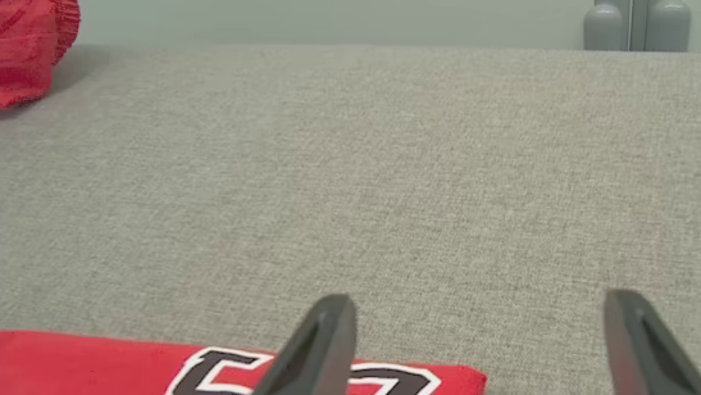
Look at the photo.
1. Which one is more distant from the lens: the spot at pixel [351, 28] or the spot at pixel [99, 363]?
the spot at pixel [351, 28]
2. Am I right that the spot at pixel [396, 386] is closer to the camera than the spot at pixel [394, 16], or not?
yes
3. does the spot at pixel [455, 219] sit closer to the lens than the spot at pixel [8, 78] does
yes
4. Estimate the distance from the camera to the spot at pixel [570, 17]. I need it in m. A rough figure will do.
0.63 m
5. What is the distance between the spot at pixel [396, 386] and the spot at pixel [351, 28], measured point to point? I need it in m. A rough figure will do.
0.61 m
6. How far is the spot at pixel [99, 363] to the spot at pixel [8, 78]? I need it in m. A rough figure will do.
0.26 m
